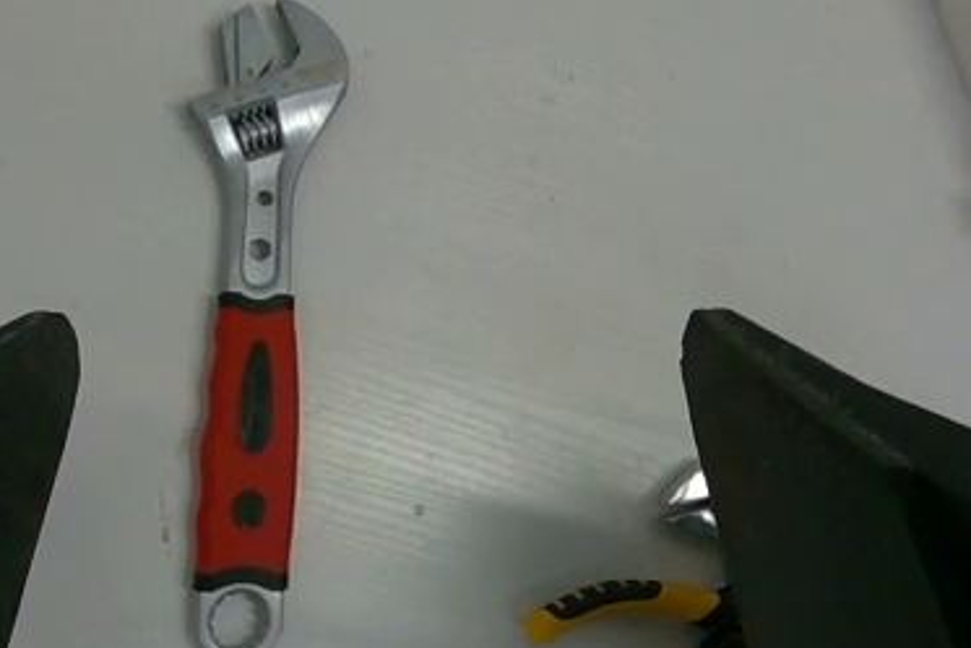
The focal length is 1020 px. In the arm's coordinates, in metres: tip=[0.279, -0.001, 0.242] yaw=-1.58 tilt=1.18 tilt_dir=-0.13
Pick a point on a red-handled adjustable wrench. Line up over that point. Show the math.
Red-handled adjustable wrench: at (259, 389)
Spot straight below the gripper: (214, 435)
Offset right in the picture ≈ 0.015 m
Offset up in the picture ≈ 0.017 m
Picture right, in the arm's axes = (cos(yaw), sin(yaw)) = (cos(-1.58), sin(-1.58)) = (-0.009, -1.000)
Picture up, in the arm's axes = (-sin(yaw), cos(yaw)) = (1.000, -0.009)
Move = offset right · picture right + offset up · picture up = 0.015 · (-0.009, -1.000) + 0.017 · (1.000, -0.009) = (0.017, -0.015) m
Target = tip + move = (0.279, -0.001) + (0.017, -0.015) = (0.296, -0.016) m
Distance to move = √(0.017² + (-0.015)²) = 0.023 m
Already lined up (within 0.02 m)? 0.023 ≥ 0.02, so no
